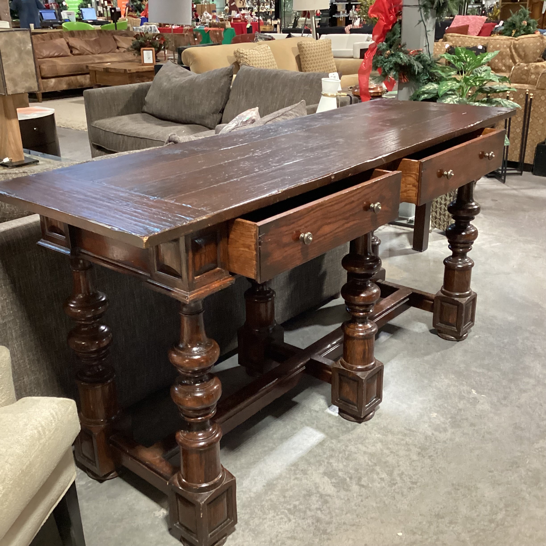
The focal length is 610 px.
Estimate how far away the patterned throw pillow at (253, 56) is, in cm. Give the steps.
Edges: (234, 55), (274, 57)
Actual size ≈ 31.7 cm
Apparent size = √((274 - 234)² + (57 - 55)²) = 40 px
Distance from the camera = focal length × actual size / apparent size = 610 × 31.7 / 40 = 483.4 cm
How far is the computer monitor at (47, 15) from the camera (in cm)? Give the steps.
Edges: (40, 14), (56, 15)
Actual size ≈ 33.2 cm
Apparent size = √((56 - 40)² + (15 - 14)²) = 16 px
Distance from the camera = focal length × actual size / apparent size = 610 × 33.2 / 16 = 1265.8 cm
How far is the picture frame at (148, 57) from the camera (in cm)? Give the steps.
Edges: (148, 47), (148, 64)
Actual size ≈ 20.0 cm
Apparent size = 64 - 47 = 17 px
Distance from the camera = focal length × actual size / apparent size = 610 × 20.0 / 17 = 717.6 cm
